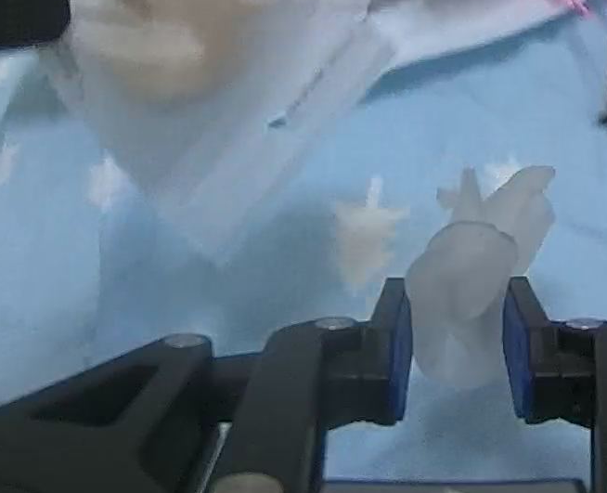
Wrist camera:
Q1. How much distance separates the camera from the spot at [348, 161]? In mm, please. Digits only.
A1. 273

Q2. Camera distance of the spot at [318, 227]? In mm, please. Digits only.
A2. 258

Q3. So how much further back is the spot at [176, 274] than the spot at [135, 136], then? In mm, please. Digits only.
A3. 61

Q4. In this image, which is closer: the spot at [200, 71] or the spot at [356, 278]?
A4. spot at [200, 71]

